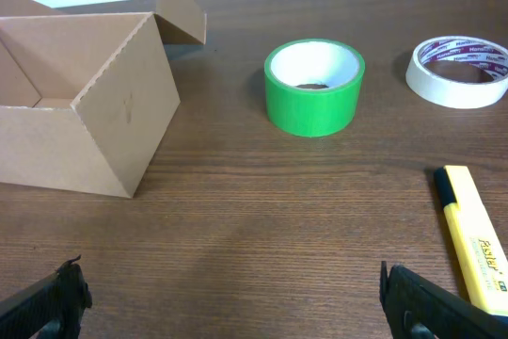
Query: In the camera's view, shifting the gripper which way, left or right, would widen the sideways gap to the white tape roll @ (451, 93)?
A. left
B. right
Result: A. left
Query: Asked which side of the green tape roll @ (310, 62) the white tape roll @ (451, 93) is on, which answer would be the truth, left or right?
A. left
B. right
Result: B. right
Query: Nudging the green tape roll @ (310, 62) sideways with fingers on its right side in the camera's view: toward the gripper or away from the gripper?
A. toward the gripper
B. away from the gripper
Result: A. toward the gripper
